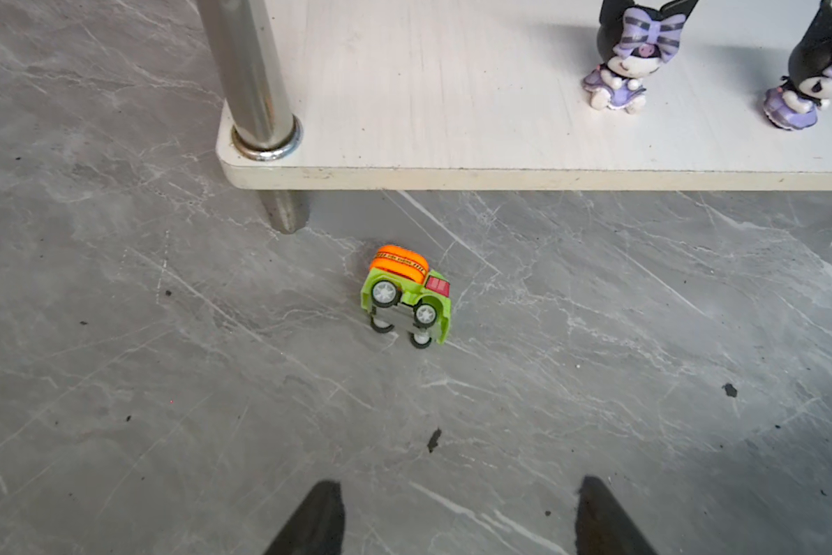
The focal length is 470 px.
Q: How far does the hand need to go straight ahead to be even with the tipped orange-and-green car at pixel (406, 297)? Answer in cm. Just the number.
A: 13.2
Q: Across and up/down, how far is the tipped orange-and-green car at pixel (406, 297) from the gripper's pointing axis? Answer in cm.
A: left 2.4, down 4.1
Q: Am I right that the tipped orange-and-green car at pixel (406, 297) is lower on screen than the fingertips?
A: no
